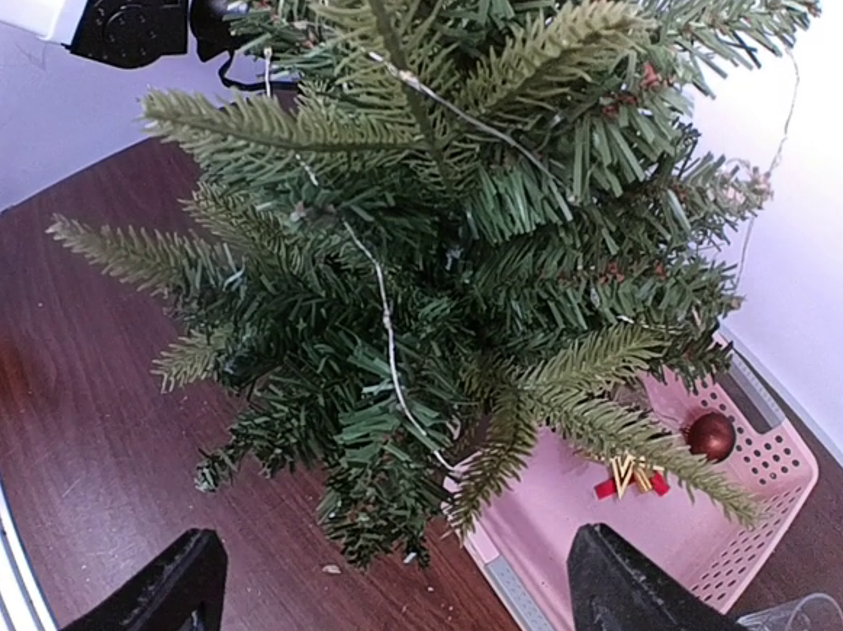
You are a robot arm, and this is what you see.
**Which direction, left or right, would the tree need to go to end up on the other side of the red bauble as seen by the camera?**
Right.

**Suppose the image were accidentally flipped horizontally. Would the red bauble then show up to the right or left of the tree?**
Left.

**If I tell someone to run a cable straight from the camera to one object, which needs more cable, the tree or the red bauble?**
The red bauble.

